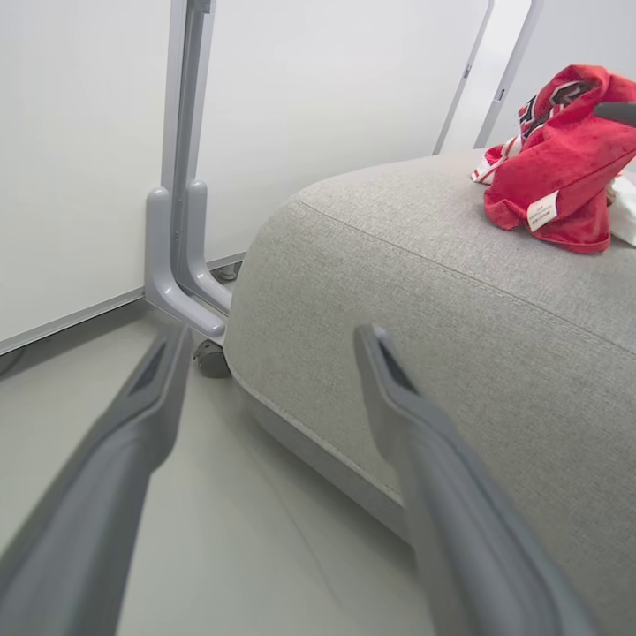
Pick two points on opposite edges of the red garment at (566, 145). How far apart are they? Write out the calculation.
Real span: about 14.5 cm
Edge pixels: (531, 234), (599, 65)
Apparent span = sqrt((599 - 531)^2 + (234 - 65)^2) = 182 px
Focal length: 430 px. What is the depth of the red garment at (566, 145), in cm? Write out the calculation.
Distance = focal length * real span / apparent span = 430 * 14.5 / 182 = 34.3 cm
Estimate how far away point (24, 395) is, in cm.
56.7
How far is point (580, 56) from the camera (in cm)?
110.3
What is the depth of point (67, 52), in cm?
44.0
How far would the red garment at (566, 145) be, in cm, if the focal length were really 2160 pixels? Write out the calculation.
Distance = focal length * real span / apparent span = 2160 * 14.5 / 182 = 172.1 cm
